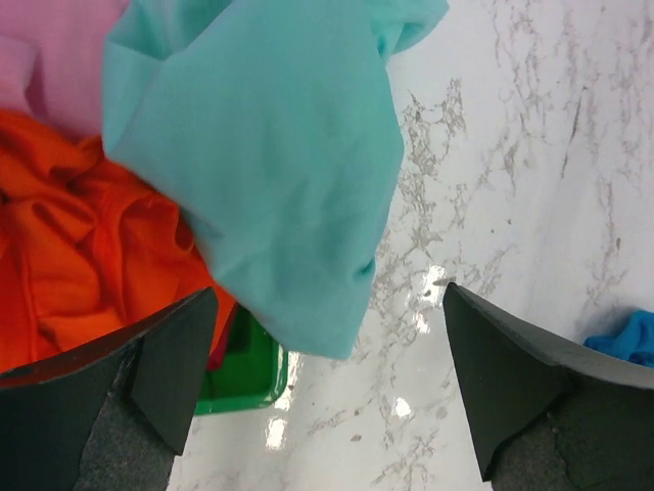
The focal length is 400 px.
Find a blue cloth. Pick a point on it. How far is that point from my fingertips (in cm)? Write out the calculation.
Where the fingertips would meet: pixel (328, 297), depth ≈ 14.9 cm
Blue cloth: pixel (248, 107), depth ≈ 17.6 cm
Ahead = object depth − fingertip depth = 17.6 − 14.9 = 2.7 cm
Right of the fingertips ≈ -3.5 cm
Down from the fingertips ≈ -8.0 cm
Distance = √(ahead² + right² + down²) = √(2.7² + (-3.5)² + (-8.0)²) = 9.1 cm
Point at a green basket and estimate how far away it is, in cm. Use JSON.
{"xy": [250, 378], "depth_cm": 28.1}
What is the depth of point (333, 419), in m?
0.360
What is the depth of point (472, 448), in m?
0.420
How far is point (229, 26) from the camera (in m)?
0.167
